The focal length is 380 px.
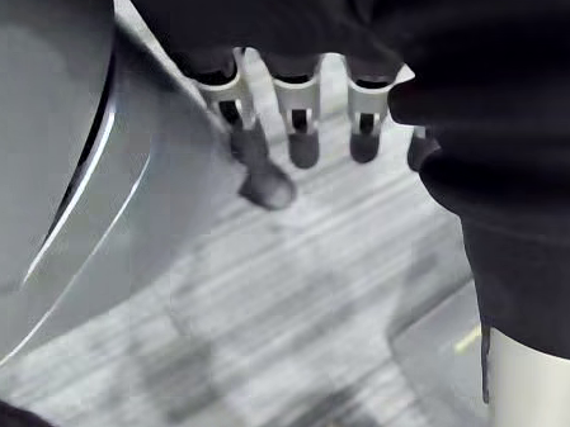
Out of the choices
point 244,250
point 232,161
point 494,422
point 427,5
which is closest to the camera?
point 427,5

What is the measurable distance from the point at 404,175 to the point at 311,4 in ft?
1.91

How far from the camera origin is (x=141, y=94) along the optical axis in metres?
0.12

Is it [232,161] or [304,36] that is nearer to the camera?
[304,36]

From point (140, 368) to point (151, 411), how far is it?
0.216 ft

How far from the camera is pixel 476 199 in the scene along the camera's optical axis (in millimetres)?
56

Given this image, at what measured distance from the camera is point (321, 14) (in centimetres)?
7.2

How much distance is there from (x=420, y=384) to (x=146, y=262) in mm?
538

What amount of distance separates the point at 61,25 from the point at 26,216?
4.4cm

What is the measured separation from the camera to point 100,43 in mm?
97

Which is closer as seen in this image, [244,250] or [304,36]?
[304,36]

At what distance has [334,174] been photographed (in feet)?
1.97

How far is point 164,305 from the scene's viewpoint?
1.871ft

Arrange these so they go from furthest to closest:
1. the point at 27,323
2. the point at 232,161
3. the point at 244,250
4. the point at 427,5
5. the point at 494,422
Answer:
the point at 244,250, the point at 232,161, the point at 27,323, the point at 494,422, the point at 427,5

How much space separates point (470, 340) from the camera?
1.607 ft

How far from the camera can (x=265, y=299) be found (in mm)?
592

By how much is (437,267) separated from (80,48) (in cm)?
63.7

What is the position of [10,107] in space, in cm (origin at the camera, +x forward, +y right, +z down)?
(8.6, -5.4, -2.1)

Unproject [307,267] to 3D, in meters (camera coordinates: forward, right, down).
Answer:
(0.600, 0.037, 0.087)

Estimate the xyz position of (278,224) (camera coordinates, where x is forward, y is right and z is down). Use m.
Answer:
(0.590, -0.008, 0.018)

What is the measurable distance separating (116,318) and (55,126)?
20.68 inches

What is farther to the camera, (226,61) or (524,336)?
(226,61)

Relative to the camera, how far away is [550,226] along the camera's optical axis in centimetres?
4.7
